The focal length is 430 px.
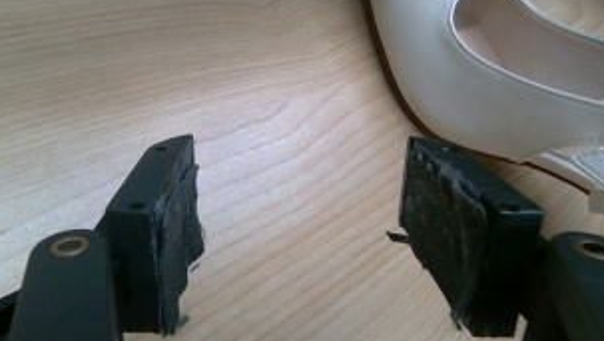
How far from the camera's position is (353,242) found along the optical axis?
0.172 metres

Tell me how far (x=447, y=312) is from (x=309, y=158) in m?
0.083

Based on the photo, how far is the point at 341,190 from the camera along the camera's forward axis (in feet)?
0.586

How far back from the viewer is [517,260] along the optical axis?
0.077 metres

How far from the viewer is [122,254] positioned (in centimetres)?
6.9

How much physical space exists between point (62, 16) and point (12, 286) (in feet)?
0.313

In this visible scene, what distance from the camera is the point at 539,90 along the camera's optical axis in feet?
0.562

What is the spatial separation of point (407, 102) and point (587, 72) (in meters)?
0.082

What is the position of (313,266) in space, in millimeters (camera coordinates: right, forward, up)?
(4, 160, -35)

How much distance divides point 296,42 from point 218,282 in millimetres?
113

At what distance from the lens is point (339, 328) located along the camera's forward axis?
156 mm

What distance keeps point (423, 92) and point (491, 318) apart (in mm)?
134

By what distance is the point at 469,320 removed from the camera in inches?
3.24

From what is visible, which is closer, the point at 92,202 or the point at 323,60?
the point at 92,202

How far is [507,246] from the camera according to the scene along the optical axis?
7.5cm

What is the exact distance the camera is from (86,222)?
12.8 centimetres

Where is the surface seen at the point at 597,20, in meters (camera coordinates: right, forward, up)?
(0.222, 0.349, 0.114)

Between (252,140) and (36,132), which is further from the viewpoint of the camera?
(252,140)

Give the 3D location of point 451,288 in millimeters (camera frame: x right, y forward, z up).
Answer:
(28, 87, -23)

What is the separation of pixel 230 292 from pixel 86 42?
0.336ft

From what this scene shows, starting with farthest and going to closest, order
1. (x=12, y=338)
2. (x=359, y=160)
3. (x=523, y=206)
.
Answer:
(x=359, y=160) > (x=523, y=206) > (x=12, y=338)

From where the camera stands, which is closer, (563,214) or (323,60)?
(323,60)

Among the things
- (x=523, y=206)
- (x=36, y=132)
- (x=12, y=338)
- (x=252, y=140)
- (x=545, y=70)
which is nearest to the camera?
(x=12, y=338)
